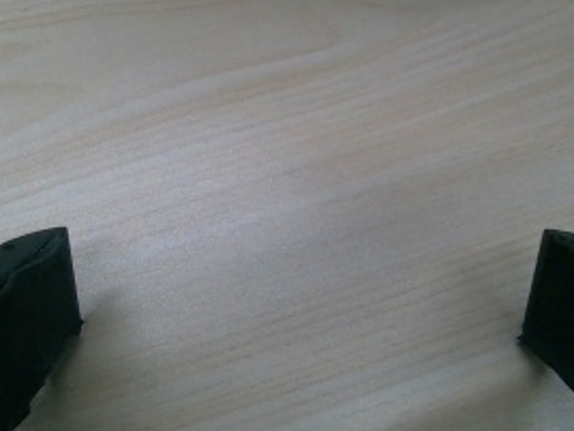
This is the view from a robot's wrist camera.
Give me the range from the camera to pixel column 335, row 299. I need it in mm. That's 101 mm.
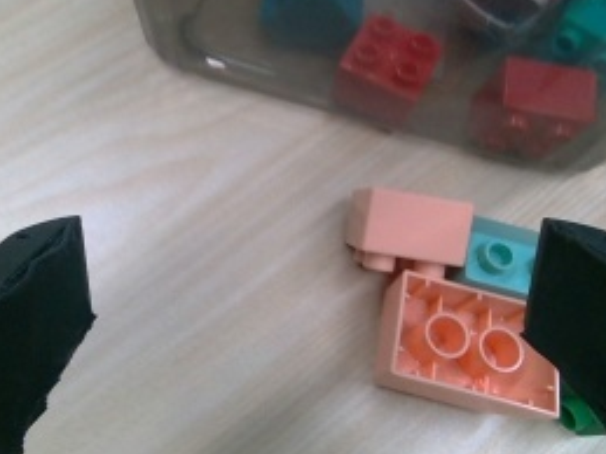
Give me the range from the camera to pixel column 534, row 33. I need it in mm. That's 149 mm.
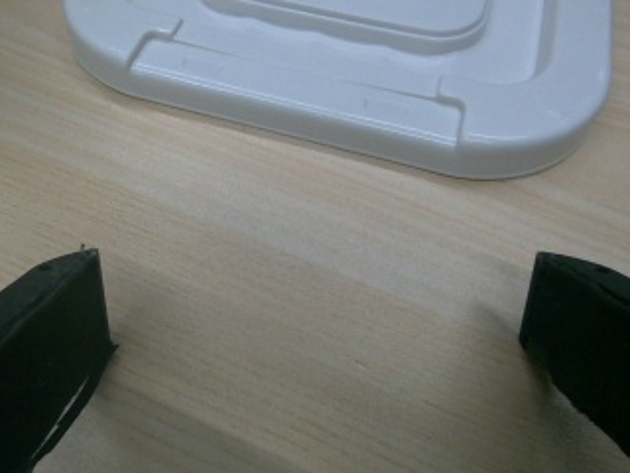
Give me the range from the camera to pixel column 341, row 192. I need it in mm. That's 116 mm.
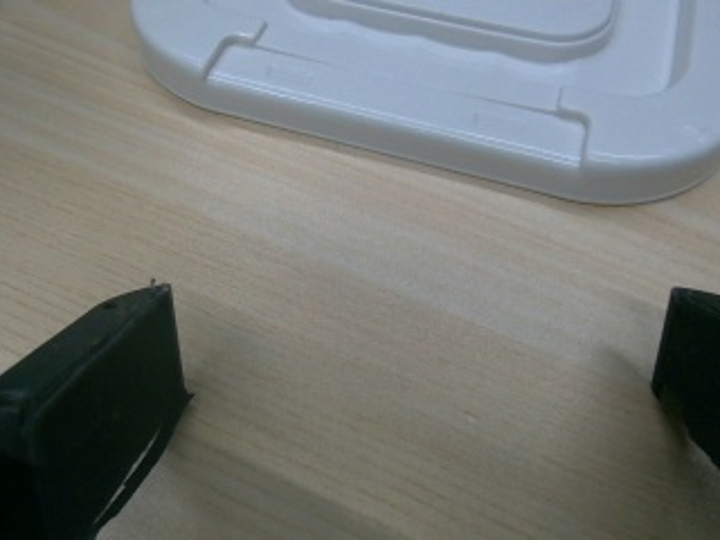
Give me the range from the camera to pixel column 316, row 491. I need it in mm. That's 88 mm.
